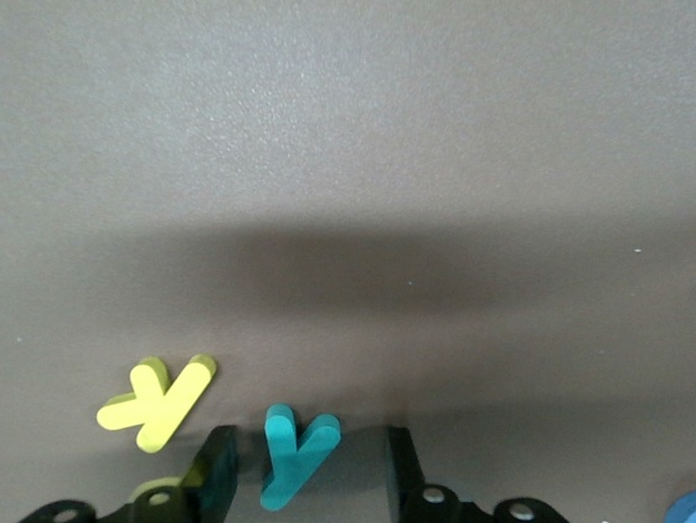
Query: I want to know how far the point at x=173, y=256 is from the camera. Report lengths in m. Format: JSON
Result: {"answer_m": 0.141}
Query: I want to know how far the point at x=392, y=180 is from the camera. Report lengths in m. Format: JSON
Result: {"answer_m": 0.142}
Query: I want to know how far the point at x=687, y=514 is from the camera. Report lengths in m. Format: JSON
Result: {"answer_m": 0.162}
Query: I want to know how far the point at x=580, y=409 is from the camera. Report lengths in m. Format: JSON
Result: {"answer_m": 0.159}
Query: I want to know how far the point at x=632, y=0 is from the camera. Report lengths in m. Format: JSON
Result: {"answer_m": 0.139}
